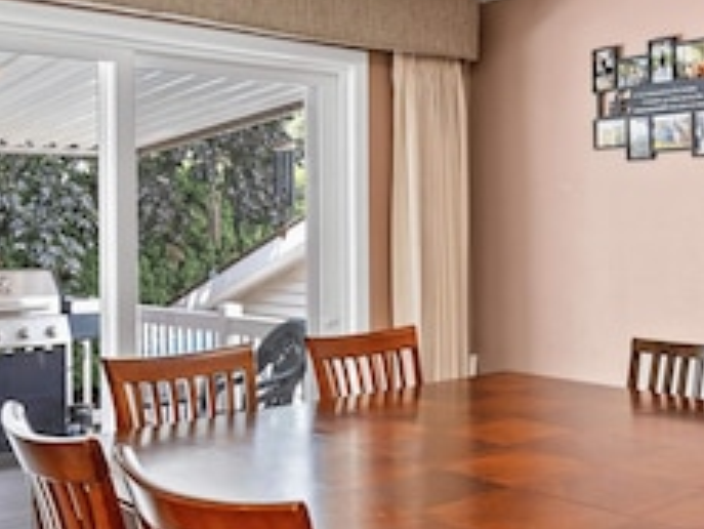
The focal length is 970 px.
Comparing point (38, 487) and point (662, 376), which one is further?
point (662, 376)

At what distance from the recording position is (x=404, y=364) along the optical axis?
3.20 m

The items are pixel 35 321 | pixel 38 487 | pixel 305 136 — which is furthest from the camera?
pixel 305 136

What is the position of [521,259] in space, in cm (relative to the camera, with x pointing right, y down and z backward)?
(75, -2, -418)

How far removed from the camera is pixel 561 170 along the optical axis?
13.0ft

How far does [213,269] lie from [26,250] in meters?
0.73

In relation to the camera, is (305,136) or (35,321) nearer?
(35,321)

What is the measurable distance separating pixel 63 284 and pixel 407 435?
1569mm

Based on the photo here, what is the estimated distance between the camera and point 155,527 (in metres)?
1.33

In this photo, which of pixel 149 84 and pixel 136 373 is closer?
pixel 136 373

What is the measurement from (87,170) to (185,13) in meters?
0.63

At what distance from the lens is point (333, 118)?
13.4ft

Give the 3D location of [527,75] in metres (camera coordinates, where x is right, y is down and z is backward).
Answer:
(0.76, -0.81, -4.11)

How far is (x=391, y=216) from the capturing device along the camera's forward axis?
4.13 m

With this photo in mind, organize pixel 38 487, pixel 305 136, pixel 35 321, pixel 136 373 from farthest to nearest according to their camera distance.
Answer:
pixel 305 136 → pixel 35 321 → pixel 136 373 → pixel 38 487

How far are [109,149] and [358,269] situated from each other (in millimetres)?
1135

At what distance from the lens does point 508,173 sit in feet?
13.9

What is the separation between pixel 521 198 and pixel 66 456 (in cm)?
294

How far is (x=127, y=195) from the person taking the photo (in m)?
3.45

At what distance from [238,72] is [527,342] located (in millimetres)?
1638

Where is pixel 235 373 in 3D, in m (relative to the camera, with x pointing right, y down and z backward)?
(-0.33, 0.32, -2.89)

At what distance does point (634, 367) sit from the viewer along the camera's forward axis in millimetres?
2944

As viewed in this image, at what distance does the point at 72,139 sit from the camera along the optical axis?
3.42 meters
